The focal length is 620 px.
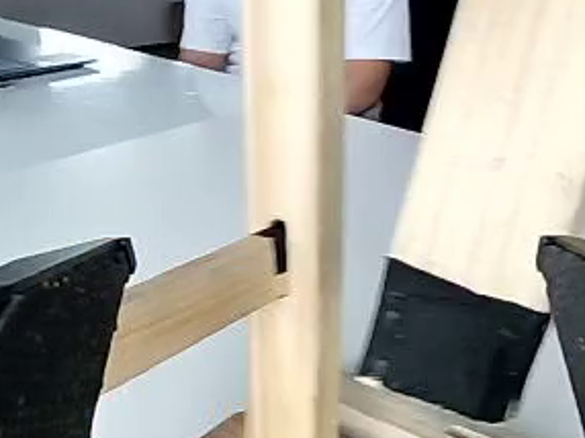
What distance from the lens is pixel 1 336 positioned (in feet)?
0.215

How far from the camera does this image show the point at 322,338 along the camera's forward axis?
9.09 inches

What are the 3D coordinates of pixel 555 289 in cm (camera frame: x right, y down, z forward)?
(3.9, 1.1, 9.1)

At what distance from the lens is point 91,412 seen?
0.290ft

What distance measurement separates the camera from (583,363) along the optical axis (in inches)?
3.23

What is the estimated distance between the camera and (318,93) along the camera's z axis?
0.212 m

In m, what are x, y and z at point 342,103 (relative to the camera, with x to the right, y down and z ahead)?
(0.018, -0.041, 0.220)

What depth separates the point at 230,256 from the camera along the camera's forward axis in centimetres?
21.7

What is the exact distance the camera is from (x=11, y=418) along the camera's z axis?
67mm

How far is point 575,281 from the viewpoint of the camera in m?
0.084

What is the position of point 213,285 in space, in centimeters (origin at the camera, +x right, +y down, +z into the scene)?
(-2.7, 2.3, 21.3)

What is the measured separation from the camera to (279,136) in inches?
8.70
